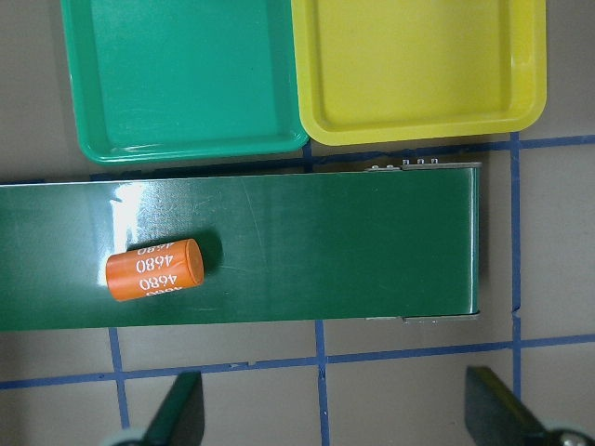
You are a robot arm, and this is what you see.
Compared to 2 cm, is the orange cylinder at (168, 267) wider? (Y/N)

Y

